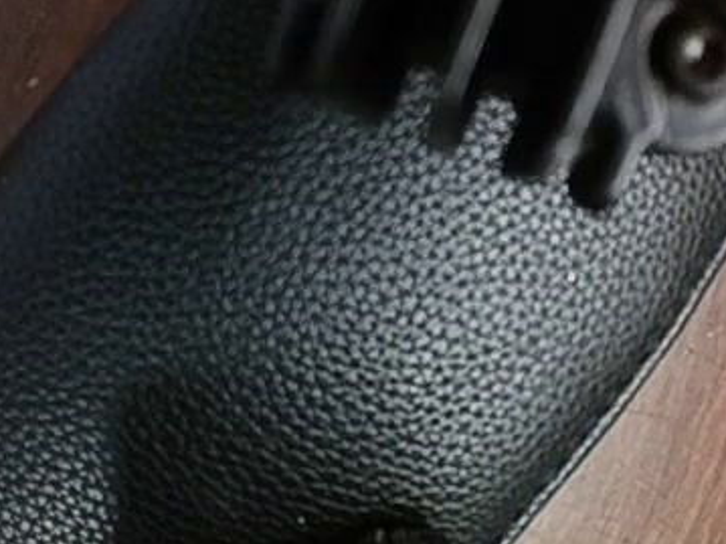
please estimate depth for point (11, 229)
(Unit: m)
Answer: 0.086 meters
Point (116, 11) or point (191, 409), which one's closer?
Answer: point (191, 409)
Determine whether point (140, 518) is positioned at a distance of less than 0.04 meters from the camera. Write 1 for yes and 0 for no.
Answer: 0
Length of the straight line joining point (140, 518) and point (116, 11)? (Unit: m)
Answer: 0.089 meters
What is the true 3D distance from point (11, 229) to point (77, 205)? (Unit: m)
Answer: 0.011 meters
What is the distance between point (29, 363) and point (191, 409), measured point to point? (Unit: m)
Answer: 0.024 meters
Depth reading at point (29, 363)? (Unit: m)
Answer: 0.087 meters
